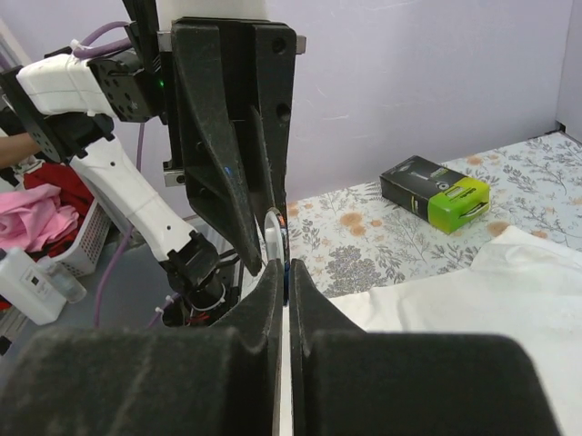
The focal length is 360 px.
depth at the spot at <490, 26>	687 millimeters.
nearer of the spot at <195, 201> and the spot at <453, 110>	The spot at <195, 201>.
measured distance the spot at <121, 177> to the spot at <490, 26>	728 millimeters.
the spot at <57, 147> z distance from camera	455 millimeters.
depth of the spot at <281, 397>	81 millimeters.
